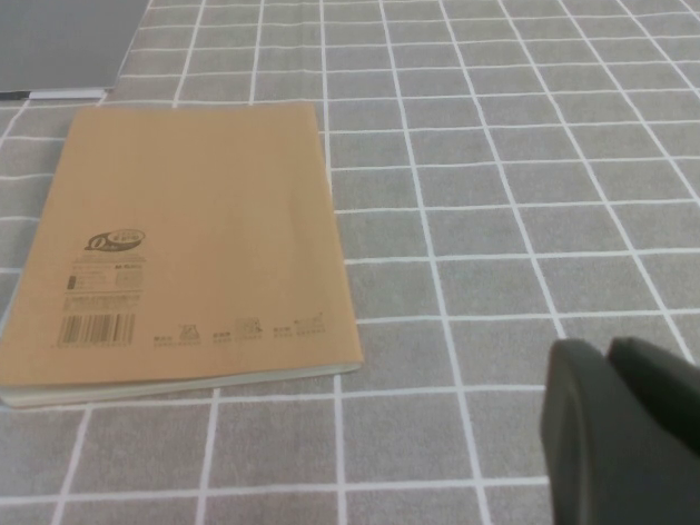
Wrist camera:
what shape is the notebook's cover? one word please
rectangular
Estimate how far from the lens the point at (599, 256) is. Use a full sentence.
In this image, the depth of the point at (599, 256) is roughly 33.6 cm.
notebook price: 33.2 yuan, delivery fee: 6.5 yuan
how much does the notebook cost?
the notebook costs 33.2 yuan.
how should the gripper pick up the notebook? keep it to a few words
grip the spine edge gently, keeping it closed
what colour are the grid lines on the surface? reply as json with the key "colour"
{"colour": "white"}
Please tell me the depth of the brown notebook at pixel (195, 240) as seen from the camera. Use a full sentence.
The brown notebook at pixel (195, 240) sits 34.1 cm from the camera.
